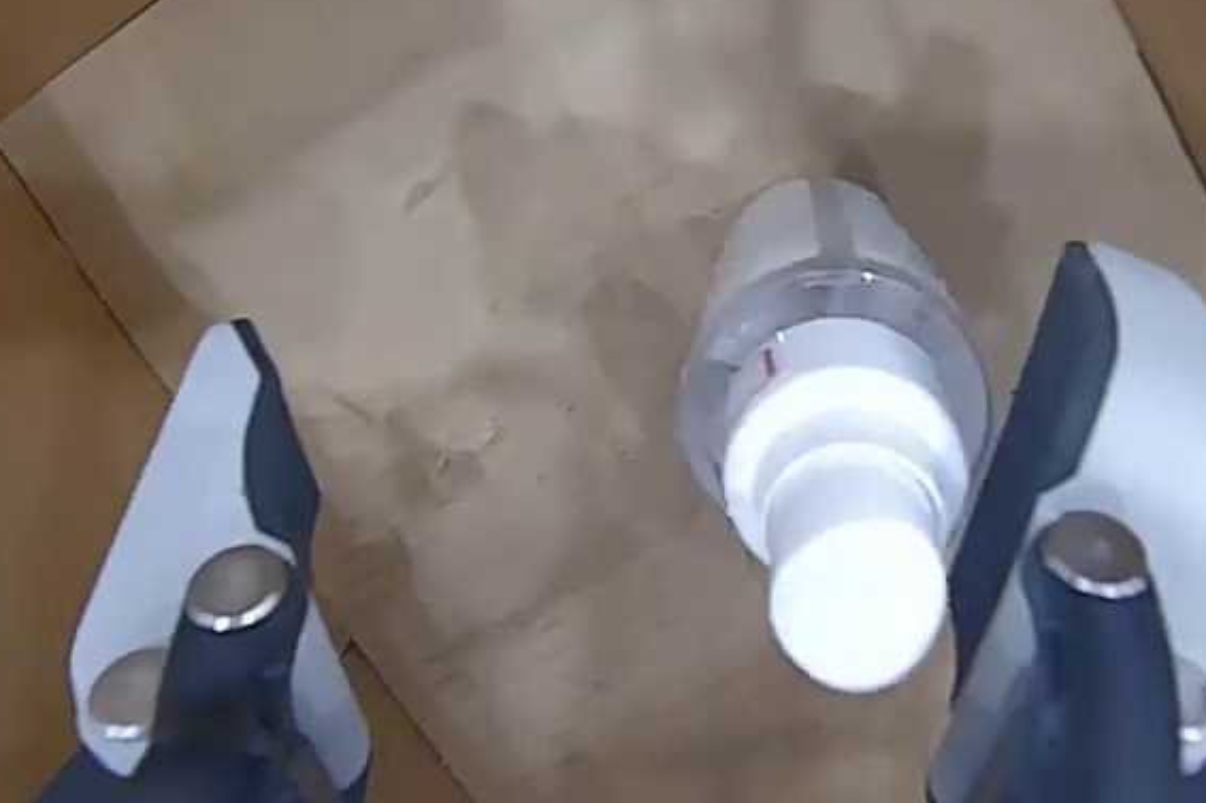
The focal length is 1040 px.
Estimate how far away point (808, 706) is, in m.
0.245
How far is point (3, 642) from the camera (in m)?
0.167
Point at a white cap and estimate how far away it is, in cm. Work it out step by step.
Position in the image: (853, 527)
Endpoints: (855, 448), (855, 691)
Span in the image = 691 - 448 = 243 px
Actual span ~ 2.0 cm
Depth = focal length * actual span / span in the image = 1040 * 2.0 / 243 = 8.6 cm
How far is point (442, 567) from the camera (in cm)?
24.2
